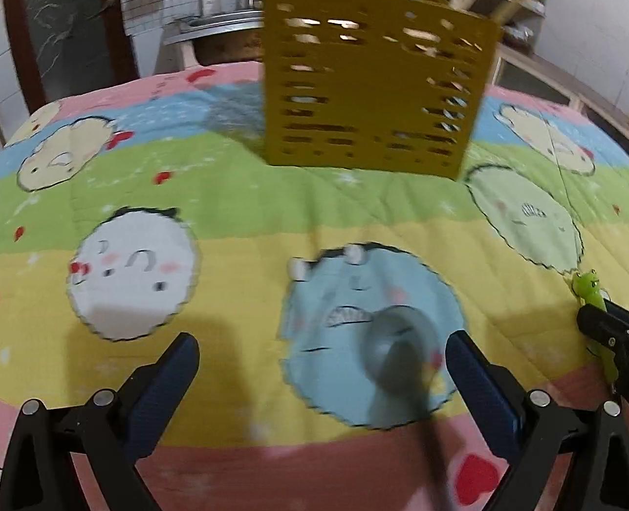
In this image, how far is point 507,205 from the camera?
19.4 centimetres

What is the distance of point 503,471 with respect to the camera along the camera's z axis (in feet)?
0.30

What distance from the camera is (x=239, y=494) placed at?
9.0cm

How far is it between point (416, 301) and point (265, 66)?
16.4cm

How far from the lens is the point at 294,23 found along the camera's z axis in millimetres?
137

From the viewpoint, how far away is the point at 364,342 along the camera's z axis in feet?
0.44

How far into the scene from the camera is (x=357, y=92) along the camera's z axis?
0.563 ft

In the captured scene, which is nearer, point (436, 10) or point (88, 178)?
point (436, 10)

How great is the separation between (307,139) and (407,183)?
0.256 ft

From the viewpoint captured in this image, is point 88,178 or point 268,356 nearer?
point 268,356

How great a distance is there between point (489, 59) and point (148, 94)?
37.8 cm

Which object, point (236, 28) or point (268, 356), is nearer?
point (268, 356)

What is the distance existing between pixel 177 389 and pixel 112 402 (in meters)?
0.03

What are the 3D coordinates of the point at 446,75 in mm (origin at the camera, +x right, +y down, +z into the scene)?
(84, -115, 155)

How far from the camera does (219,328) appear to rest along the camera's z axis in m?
0.14

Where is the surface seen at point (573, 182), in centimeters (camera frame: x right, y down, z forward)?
(27.4, -7.7, 22.6)

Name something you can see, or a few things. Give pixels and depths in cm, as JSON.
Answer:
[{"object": "grey spoon", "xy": [399, 350], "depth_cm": 13.1}]

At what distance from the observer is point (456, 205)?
0.19m
